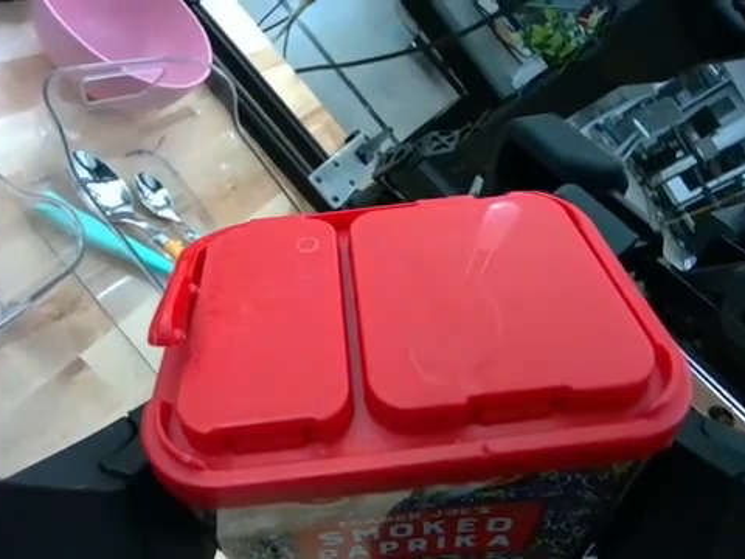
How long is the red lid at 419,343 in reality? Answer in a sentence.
The span of the red lid at 419,343 along its longest direction is 63 mm.
